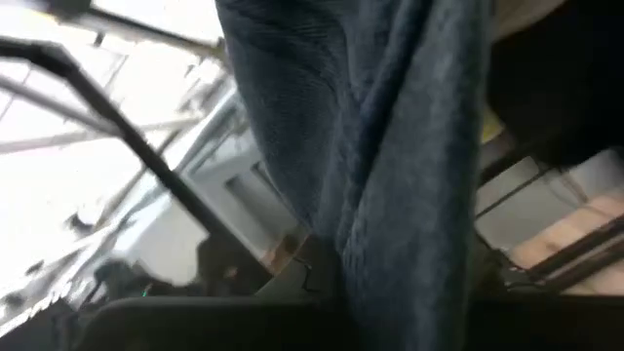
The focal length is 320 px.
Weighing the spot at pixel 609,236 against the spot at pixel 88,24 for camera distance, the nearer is the spot at pixel 609,236.
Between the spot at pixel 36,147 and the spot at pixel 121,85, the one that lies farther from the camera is the spot at pixel 121,85.
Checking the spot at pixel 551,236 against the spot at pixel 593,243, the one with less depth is the spot at pixel 593,243.
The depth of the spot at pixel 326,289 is 2.4 in.
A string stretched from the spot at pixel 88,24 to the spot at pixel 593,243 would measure 69.3 in.
